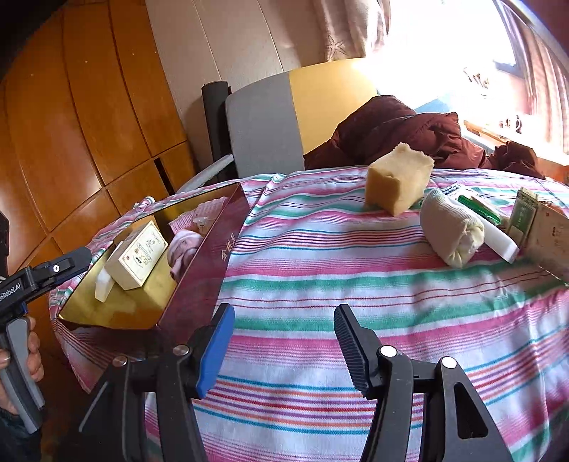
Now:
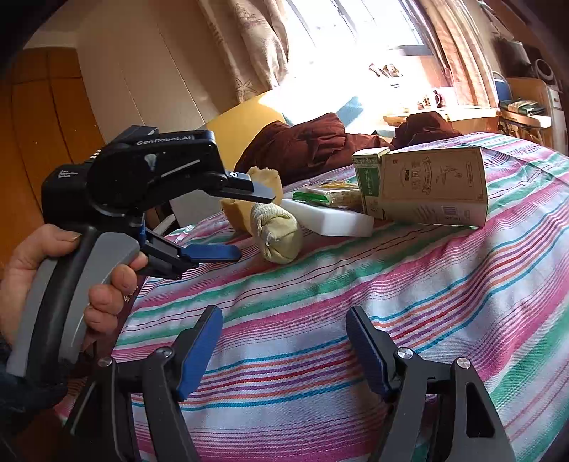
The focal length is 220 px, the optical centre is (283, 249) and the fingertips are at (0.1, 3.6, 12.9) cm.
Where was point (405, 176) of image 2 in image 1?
[552, 231]
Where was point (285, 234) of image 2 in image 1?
[479, 245]
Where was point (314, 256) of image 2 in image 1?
[477, 268]
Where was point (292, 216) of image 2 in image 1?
[483, 230]
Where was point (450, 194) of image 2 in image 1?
out of view
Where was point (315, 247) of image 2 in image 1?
[474, 258]
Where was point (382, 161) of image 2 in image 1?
[538, 208]
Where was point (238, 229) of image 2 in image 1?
[372, 203]
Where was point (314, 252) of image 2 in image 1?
[475, 263]
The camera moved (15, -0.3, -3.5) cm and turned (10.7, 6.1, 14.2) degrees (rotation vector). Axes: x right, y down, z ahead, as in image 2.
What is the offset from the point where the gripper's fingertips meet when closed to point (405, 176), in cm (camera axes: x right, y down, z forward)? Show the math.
Match in image 1: (552, 231)
Lens distortion: too large to triangulate
Depth by eye ~ 15.6 cm
Right of the camera ~ 10.2 cm
Down from the camera ~ -6.2 cm
Offset = (right, down, depth) - fingertips = (10.2, -6.2, 15.6) - (0.1, 3.6, 12.9) = (10.1, -9.8, 2.7) cm
Between the fingers? no
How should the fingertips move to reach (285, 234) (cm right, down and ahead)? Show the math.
Match in image 1: (479, 245)
Lens distortion: too large to triangulate
Depth by eye ~ 18.7 cm
Right of the camera = (x - centre x) * depth / focal length = (285 - 283) * 18.7 / 220 = 0.2 cm
Down from the camera = (y - centre y) * depth / focal length = (234 - 249) * 18.7 / 220 = -1.3 cm
Offset = (right, down, depth) - fingertips = (0.2, -1.3, 18.7) - (0.1, 3.6, 12.9) = (0.1, -4.9, 5.8) cm
Between the fingers? no
